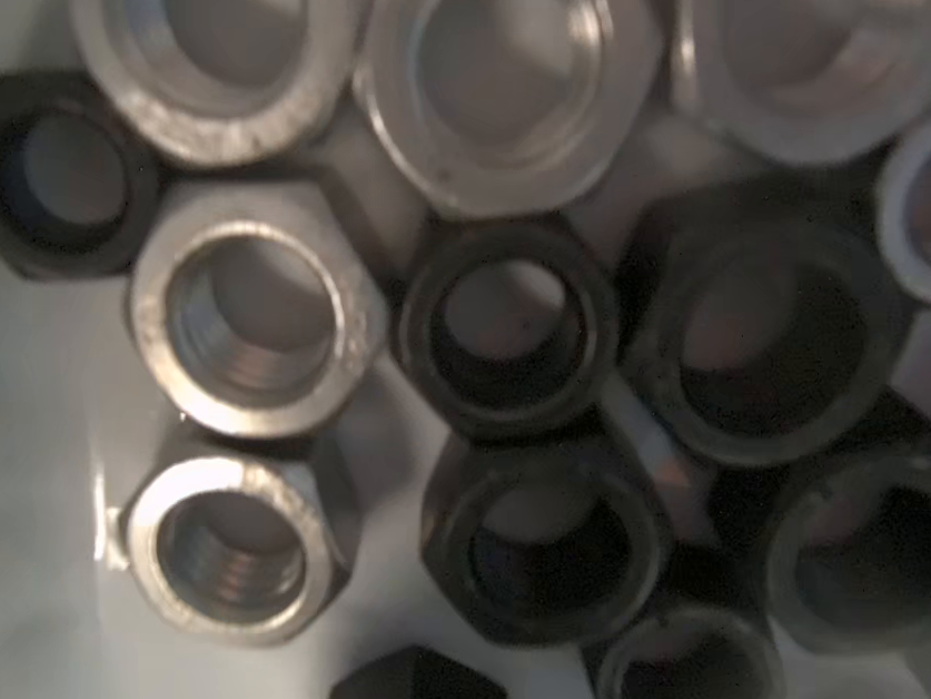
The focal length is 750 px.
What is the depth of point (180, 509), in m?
0.086
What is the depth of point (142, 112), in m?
0.067
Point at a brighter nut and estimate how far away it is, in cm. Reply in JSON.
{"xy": [244, 519], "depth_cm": 9.0}
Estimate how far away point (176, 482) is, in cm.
8.2
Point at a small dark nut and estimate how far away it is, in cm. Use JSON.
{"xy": [503, 394], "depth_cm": 7.6}
